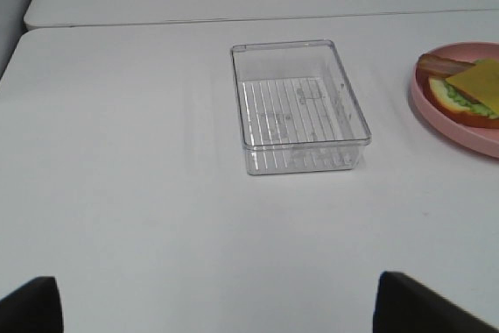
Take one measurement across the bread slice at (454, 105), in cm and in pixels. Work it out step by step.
True span ≈ 8.4 cm
Opposite edges: (426, 85), (486, 127)
Span in pixels = √((486 - 426)² + (127 - 85)²) = 73 px
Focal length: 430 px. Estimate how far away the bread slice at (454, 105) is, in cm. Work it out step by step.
Distance from the camera = focal length · true span / span in pixels = 430 · 8.4 / 73 = 49.5 cm
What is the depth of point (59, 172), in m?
0.487
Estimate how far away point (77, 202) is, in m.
0.458
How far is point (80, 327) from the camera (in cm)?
36.9
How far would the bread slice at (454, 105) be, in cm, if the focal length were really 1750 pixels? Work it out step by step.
Distance from the camera = focal length · true span / span in pixels = 1750 · 8.4 / 73 = 201.4 cm
